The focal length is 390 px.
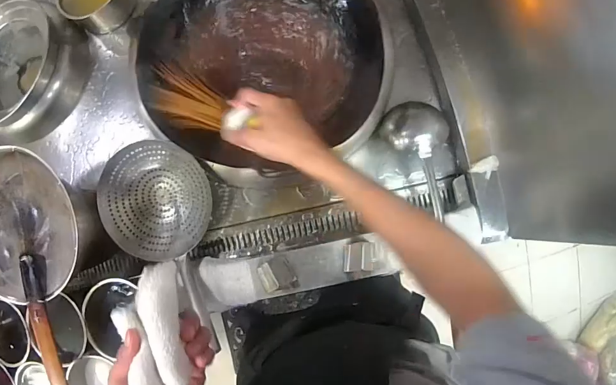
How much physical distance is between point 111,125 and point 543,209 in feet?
3.202

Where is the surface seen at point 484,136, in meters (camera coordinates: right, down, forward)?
(0.368, -0.114, 0.747)

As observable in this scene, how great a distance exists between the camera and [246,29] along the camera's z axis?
28.74 inches

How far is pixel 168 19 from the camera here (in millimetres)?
682

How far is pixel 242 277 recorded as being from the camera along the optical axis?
0.737m

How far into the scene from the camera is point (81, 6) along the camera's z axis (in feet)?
2.577

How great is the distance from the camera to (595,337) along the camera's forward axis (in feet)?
4.485

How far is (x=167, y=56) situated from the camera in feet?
2.268

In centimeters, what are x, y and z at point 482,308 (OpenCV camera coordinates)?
(18.7, 12.0, 37.2)

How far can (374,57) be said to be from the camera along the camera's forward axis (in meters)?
0.650

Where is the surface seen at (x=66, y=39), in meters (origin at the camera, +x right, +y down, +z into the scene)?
(-0.545, -0.363, 0.730)

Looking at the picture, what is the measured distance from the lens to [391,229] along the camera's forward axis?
1.447 ft

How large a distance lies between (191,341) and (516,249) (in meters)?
1.609

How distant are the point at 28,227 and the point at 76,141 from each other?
0.298 metres

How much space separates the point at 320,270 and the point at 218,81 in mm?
413

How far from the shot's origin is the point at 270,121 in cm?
49.5
